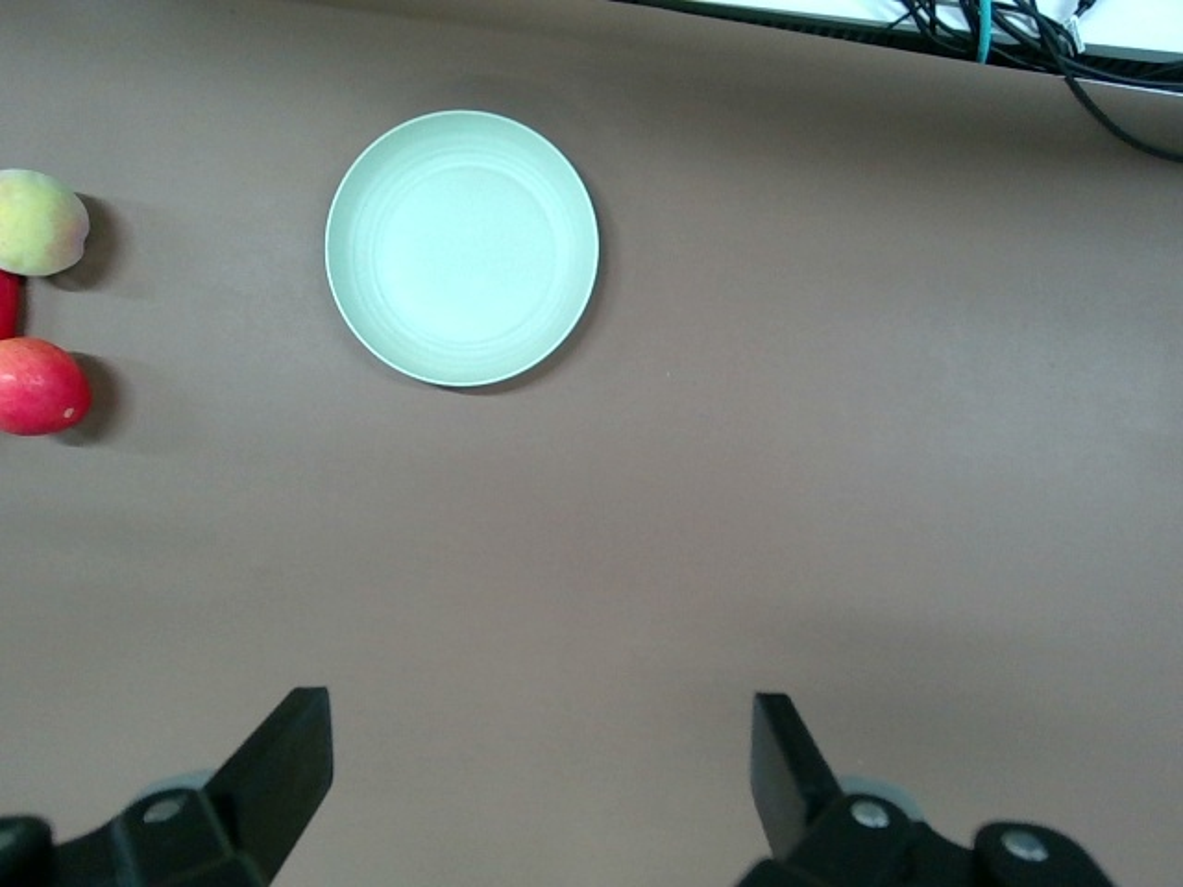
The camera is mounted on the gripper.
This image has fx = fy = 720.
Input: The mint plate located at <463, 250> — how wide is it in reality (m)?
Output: 0.231 metres
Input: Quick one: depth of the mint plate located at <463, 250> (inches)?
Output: 23.9 inches
